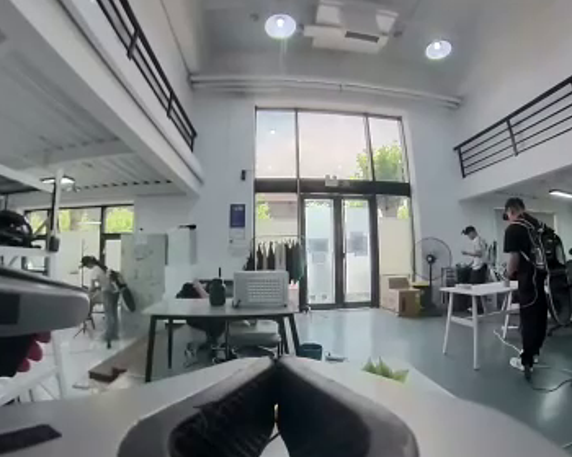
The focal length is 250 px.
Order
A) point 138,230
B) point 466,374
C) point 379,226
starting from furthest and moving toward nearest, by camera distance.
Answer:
point 379,226 > point 138,230 > point 466,374

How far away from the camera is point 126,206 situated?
14.713 feet

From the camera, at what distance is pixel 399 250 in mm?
4982

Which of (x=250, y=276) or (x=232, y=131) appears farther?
(x=232, y=131)

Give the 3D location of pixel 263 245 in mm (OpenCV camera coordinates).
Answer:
(-412, 323, 4618)

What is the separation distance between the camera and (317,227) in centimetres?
501.0

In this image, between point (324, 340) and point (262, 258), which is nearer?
point (324, 340)

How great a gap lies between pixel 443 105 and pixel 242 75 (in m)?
4.668

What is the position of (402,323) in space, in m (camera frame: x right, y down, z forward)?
(1.883, 1.527, 3.636)

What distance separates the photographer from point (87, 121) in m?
2.263

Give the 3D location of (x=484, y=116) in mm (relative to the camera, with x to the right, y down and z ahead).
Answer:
(4142, -2348, 4153)

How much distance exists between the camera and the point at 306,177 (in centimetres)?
504.0

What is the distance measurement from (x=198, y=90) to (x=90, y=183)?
9.681ft

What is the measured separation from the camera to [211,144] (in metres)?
4.676

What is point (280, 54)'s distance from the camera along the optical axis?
458.9cm

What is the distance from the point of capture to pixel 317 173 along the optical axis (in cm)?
507.5

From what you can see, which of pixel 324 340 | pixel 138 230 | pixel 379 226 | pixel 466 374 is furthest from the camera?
pixel 379 226

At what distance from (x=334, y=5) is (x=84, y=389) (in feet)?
20.691

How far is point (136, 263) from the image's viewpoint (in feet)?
13.115

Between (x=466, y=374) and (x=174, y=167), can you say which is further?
(x=174, y=167)

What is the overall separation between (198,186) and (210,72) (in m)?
2.465

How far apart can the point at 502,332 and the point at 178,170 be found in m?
5.132

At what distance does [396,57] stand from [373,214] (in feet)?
12.111
